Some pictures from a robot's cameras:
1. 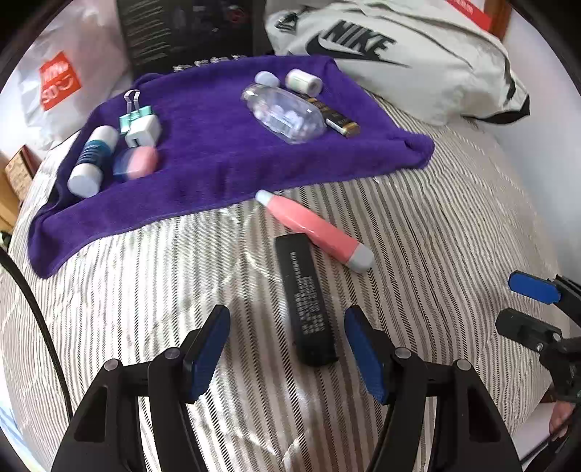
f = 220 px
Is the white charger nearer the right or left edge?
left
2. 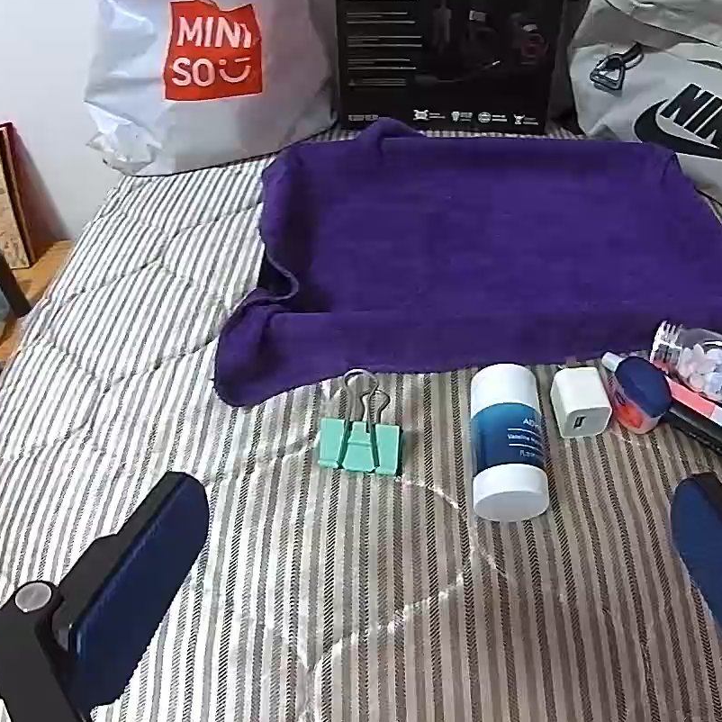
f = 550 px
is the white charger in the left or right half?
right
